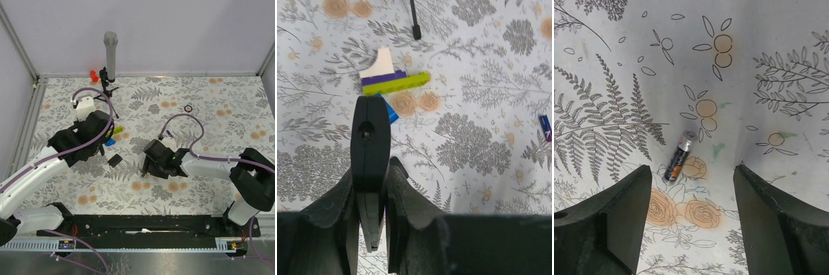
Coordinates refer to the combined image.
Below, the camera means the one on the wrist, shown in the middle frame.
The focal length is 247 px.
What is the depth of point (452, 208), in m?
0.367
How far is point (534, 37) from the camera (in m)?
0.406
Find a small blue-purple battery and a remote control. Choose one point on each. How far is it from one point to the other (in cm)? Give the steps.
Small blue-purple battery: at (547, 127), depth ≈ 38.6 cm
Remote control: at (370, 138), depth ≈ 8.5 cm
Gap in the image plane ≈ 26.8 cm
Depth gap = 38.6 - 8.5 = 30.1 cm
Distance = sqrt(gap in the image plane^2 + depth gap^2) = sqrt(26.8^2 + 30.1^2) = 40.3 cm
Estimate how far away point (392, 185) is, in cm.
10.7
